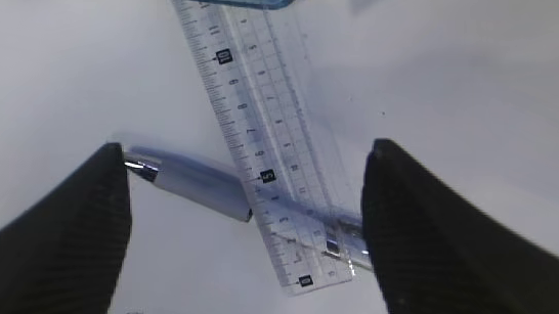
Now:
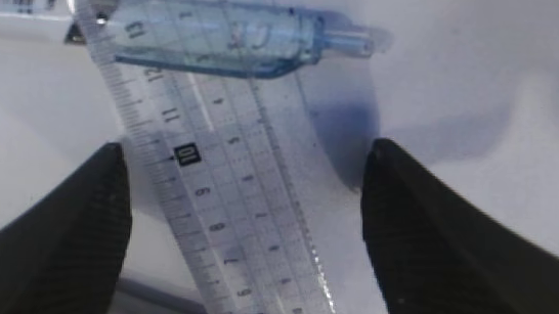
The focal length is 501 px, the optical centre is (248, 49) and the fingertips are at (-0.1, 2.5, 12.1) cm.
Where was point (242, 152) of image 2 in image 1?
[258, 55]
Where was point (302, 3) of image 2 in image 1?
out of view
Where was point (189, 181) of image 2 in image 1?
[225, 74]
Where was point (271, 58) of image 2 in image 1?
out of view
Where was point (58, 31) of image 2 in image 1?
out of view
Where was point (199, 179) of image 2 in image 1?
[231, 73]
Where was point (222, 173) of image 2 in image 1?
[246, 69]
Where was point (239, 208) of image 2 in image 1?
[256, 93]
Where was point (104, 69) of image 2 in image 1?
[174, 0]
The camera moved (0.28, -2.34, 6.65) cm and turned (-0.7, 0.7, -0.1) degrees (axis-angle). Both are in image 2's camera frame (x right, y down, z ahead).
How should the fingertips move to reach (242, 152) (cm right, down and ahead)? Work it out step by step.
Match in image 1: (258, 55)
Lens distortion: small
Corrected for the turn = (258, 55) rotated by (0.7, -0.7, 0.1) degrees = (252, 49)
Parallax in y = 49 - 152 = -103 px
Pixels from centre = 49 - 49 = 0 px
Depth = (focal length * move down - pixels from centre * move ahead) / parallax = (501 * (-2.34) - 0 * 6.65) / (-103) = (-1172.34 - 0) / (-103) = -1172.34 / (-103) = 11.4 cm
Right of the camera = (x - centre x) * depth / focal length = (242 - 248) * 11.4 / 501 = -0.1 cm
Down from the camera = (y - centre y) * depth / focal length = (152 - 49) * 11.4 / 501 = 2.3 cm
Offset = (right, down, depth) - fingertips = (-0.1, 2.3, 11.4) - (-0.1, 2.5, 12.1) = (0.0, -0.2, -0.7) cm
Is that point where the fingertips would close? yes
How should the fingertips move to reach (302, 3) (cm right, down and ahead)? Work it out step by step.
Match in image 1: out of view, so can't triangulate
Depth ~ 10.9 cm
Right of the camera = (x - centre x) * depth / focal length = (302 - 248) * 10.9 / 501 = 1.2 cm
Down from the camera = (y - centre y) * depth / focal length = (3 - 49) * 10.9 / 501 = -1.0 cm
Offset = (right, down, depth) - fingertips = (1.2, -1.0, 10.9) - (-0.1, 2.5, 12.1) = (1.3, -3.5, -1.2) cm
Is that point where the fingertips would close? no
